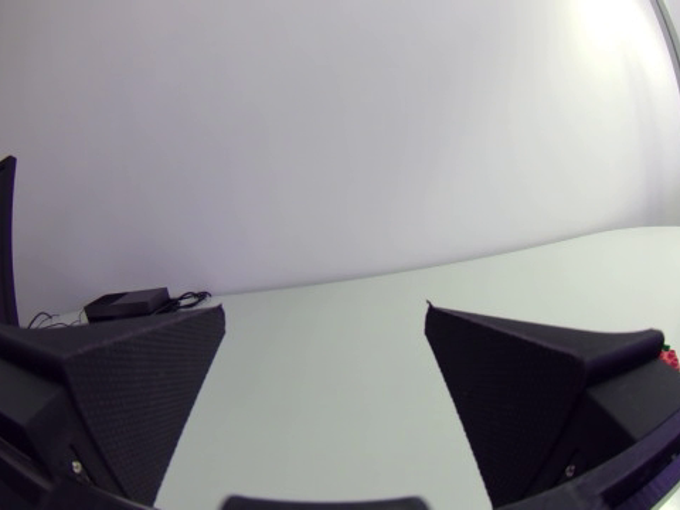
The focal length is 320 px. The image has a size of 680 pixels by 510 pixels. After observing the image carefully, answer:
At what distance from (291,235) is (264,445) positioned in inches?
21.50

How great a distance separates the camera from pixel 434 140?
27.89 inches

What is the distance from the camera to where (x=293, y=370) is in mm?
439

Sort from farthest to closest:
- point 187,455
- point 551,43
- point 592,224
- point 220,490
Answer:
point 592,224 > point 551,43 > point 187,455 > point 220,490

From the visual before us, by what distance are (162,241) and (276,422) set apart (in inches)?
25.90

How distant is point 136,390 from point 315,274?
74.7 centimetres

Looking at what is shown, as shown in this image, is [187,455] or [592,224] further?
[592,224]

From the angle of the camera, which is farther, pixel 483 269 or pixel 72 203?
pixel 72 203

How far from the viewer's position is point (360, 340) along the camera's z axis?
0.495m

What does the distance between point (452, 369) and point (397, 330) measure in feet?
1.407

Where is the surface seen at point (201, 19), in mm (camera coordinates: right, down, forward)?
(-359, -616, 622)

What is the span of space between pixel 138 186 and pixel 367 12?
761mm

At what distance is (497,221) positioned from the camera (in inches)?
29.78

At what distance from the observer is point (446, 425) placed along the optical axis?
0.283m

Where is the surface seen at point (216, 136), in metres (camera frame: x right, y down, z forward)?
(-0.304, -0.288, 0.711)

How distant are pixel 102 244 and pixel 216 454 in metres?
0.821

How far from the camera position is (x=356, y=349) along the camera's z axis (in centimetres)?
47.2

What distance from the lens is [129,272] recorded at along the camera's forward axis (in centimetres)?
81.7

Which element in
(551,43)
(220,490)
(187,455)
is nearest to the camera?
(220,490)

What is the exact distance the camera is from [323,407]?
35.0 centimetres

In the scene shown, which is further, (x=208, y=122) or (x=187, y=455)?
(x=208, y=122)

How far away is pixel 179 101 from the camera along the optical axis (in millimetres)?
685

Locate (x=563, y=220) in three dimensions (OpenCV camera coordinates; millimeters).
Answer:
(635, -84, 751)
